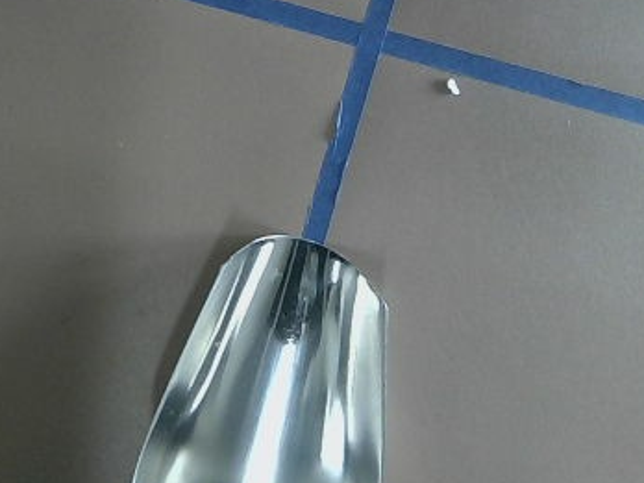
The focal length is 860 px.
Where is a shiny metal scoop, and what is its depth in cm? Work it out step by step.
Location: (258, 463)
Endpoints: (163, 399), (383, 403)
Apparent size = √((383 - 163)² + (403 - 399)²) = 220 px
Physical size ≈ 9.2 cm
Distance = focal length · physical size / apparent size = 860 · 9.2 / 220 = 36.0 cm
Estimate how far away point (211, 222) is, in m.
0.362
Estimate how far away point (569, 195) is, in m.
0.362
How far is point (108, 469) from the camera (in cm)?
36.9
